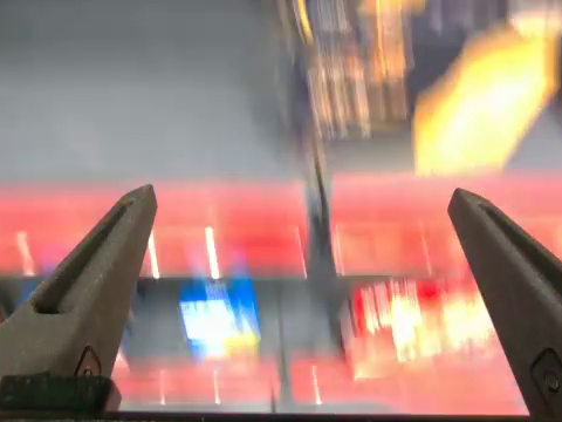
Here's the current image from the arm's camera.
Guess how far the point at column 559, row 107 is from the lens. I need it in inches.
10.6 inches
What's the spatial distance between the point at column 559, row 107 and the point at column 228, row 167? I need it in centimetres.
23.5 centimetres
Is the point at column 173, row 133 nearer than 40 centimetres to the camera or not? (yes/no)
yes
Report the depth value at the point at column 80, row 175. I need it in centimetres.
22.2 centimetres
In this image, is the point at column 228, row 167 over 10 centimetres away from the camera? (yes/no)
yes
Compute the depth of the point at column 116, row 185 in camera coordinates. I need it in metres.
0.221 metres
